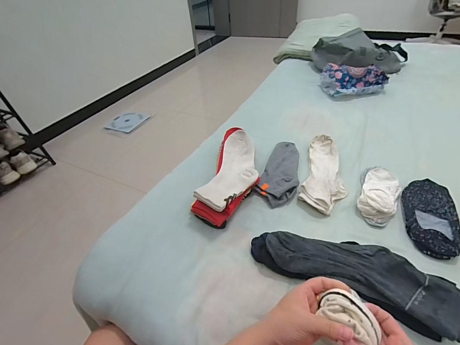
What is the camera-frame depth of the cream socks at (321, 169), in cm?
60.0
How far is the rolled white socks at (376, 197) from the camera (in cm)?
54.3
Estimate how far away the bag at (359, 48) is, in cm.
105.3
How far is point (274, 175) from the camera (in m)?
0.596
